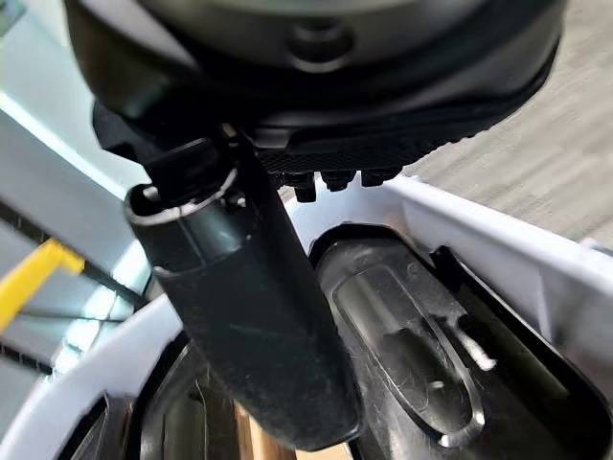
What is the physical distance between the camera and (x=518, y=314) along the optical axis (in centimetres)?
19.6

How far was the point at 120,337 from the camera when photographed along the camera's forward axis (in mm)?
391

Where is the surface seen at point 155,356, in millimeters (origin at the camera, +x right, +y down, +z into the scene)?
(-202, 159, 398)

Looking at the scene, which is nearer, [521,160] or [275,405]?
[275,405]

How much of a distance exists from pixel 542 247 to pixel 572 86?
1.093 meters

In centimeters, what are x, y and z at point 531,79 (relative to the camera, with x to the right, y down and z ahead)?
(4.4, -3.1, 5.5)

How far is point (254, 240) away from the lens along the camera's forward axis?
0.065 m

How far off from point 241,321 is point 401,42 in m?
0.063

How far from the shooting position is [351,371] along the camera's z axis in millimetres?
93

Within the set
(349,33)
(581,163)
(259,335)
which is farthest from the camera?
(581,163)

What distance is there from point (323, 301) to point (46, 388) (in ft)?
1.623

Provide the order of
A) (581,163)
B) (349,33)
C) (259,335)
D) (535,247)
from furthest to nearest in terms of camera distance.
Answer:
1. (581,163)
2. (535,247)
3. (259,335)
4. (349,33)

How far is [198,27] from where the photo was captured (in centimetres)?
4.5

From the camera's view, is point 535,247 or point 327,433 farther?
point 535,247

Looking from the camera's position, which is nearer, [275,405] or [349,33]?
[349,33]

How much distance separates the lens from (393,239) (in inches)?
12.44

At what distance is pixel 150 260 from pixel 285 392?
0.049 metres

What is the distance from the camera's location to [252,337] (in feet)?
0.231

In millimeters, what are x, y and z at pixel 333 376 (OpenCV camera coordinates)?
(9, 39, 83)

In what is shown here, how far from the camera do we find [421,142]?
0.066 m

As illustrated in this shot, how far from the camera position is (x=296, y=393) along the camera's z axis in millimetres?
79

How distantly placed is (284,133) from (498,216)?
18.4 cm
